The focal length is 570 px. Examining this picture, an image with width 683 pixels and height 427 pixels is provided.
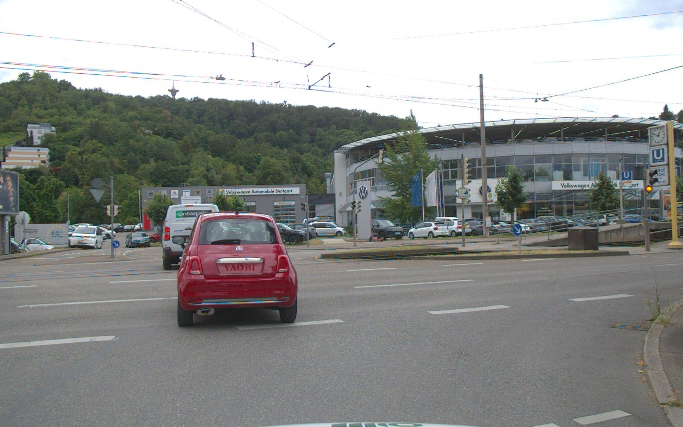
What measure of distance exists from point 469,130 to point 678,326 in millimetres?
70795

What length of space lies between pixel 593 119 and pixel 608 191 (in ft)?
55.4

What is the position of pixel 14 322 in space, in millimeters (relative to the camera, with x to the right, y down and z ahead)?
(-4689, 1510, 8094)

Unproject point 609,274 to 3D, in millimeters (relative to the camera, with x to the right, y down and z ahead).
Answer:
(6412, 1490, 14048)

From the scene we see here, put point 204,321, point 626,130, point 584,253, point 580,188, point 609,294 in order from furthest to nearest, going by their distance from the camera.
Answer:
point 626,130
point 580,188
point 584,253
point 609,294
point 204,321

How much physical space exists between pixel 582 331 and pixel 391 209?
5994 cm

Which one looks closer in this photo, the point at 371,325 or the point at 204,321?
the point at 204,321

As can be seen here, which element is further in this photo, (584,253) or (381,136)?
(381,136)

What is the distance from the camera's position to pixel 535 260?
59.1ft

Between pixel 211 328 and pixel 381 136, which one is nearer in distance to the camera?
pixel 211 328

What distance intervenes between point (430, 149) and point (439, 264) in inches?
2409

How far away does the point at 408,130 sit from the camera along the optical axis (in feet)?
231

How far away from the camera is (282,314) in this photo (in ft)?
24.7

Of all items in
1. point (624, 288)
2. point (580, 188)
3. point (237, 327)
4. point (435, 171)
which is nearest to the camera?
point (237, 327)

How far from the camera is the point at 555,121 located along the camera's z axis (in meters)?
70.2

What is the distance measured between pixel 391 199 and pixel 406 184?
4053mm

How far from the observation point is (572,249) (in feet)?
68.6

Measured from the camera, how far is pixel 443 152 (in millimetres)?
75081

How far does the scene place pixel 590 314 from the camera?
8927mm

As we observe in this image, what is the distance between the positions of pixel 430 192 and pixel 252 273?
2370 inches

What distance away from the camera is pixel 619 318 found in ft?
28.5

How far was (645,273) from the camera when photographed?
45.8 ft

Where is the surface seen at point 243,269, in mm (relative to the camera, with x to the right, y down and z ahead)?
(-1314, 713, 7264)
